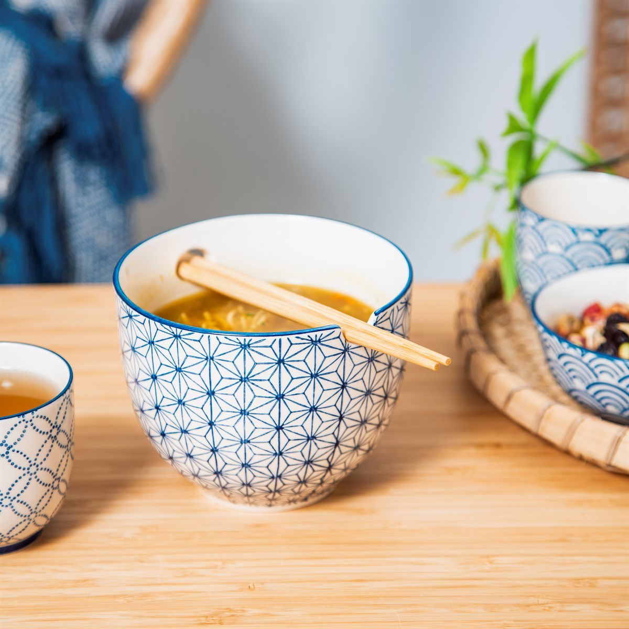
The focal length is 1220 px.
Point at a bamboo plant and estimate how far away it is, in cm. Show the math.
Position in the image: (516, 162)
Opposite edges: (484, 258), (582, 49)
Apparent span = √((582 - 484)² + (258 - 49)²) = 231 px
Real span ≈ 16.2 cm
Distance = focal length · real span / apparent span = 1220 · 16.2 / 231 = 85.6 cm
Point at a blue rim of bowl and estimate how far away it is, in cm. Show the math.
Position in the image: (236, 333)
Opposite edges: (115, 290), (412, 272)
Apparent span = √((412 - 115)² + (290 - 272)²) = 298 px
Real span ≈ 14.1 cm
Distance = focal length · real span / apparent span = 1220 · 14.1 / 298 = 57.7 cm
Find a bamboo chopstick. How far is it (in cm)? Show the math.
Position in the image: (301, 308)
Opposite edges: (179, 261), (448, 362)
Apparent span = √((448 - 179)² + (362 - 261)²) = 287 px
Real span ≈ 14.5 cm
Distance = focal length · real span / apparent span = 1220 · 14.5 / 287 = 61.6 cm
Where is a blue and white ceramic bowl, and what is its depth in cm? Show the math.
Position in the image: (262, 378)
Opposite edges: (227, 503), (300, 217)
Apparent span = √((300 - 227)² + (503 - 217)²) = 295 px
Real span ≈ 14.3 cm
Distance = focal length · real span / apparent span = 1220 · 14.3 / 295 = 59.1 cm
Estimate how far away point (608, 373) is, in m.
0.653
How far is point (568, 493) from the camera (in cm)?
65.8
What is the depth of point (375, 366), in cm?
58.4
